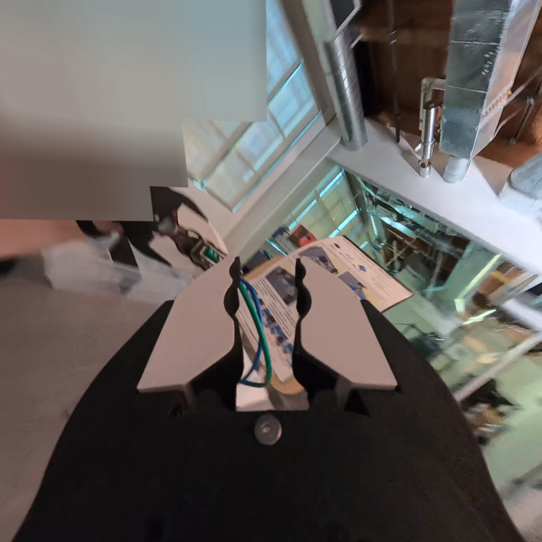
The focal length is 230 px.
Q: Which is closer to where the photo was taken from, the spot at pixel (484, 13) or the spot at pixel (96, 244)?
A: spot at pixel (96, 244)
Q: What's the camera depth reading for the spot at pixel (160, 198), in feet? Just the number.
A: 1.0
Q: Distance between the spot at pixel (484, 13) and the spot at pixel (212, 259) please
Answer in feet. Just the number.
A: 7.1
